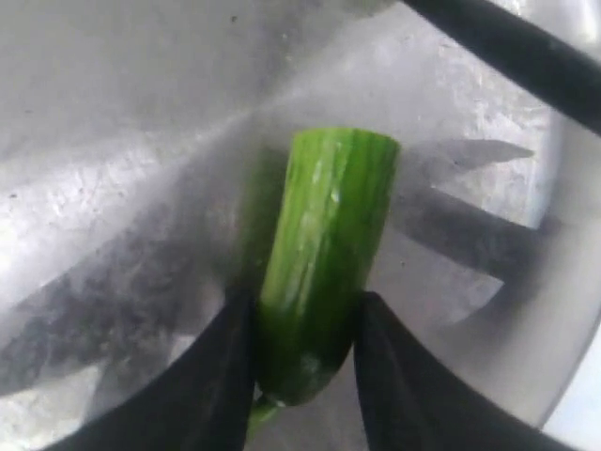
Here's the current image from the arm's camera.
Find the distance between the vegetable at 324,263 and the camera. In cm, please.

Roughly 9.9 cm from the viewpoint.

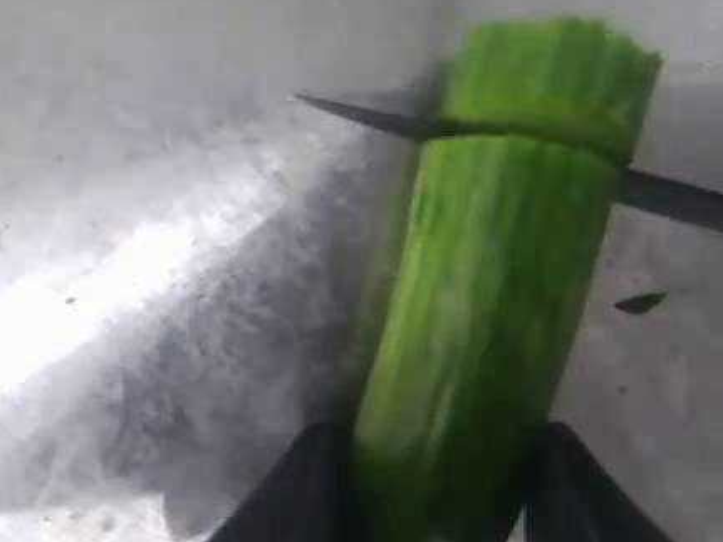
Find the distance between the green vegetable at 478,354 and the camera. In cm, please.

Roughly 9.9 cm from the viewpoint.

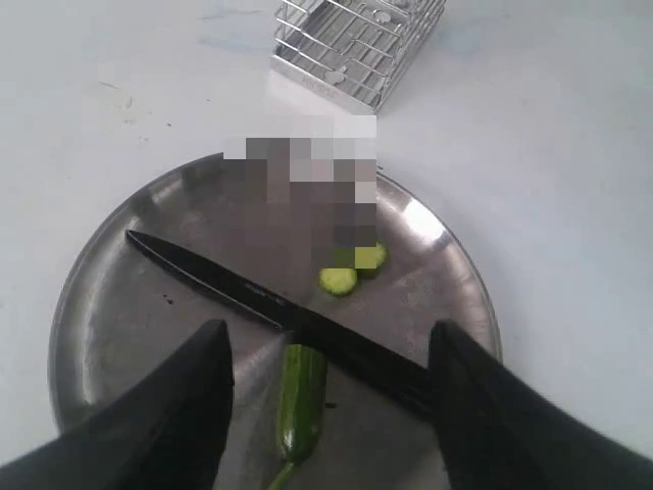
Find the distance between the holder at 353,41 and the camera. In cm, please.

Roughly 48.1 cm from the viewpoint.

